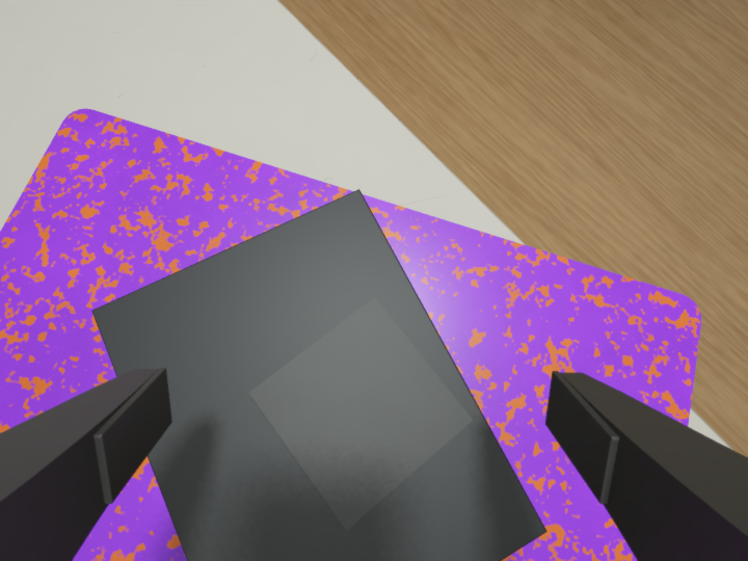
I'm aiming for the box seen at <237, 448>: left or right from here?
Left.

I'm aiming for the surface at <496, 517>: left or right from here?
Right.

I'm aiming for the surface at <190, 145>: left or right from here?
Left.

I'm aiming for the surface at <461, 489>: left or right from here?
Right.

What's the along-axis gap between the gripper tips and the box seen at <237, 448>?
4.8 centimeters.

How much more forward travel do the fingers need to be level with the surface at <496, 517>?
3.7 centimeters.

